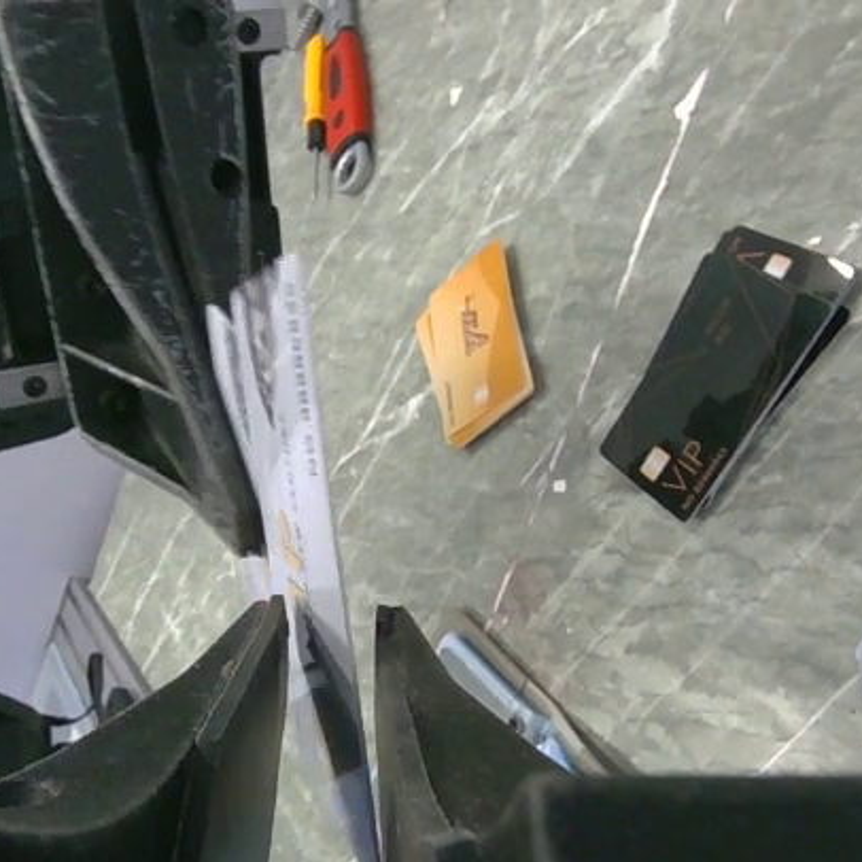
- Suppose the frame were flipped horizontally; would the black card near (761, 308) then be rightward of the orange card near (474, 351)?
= no
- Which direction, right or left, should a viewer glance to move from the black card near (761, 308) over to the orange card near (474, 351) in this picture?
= left
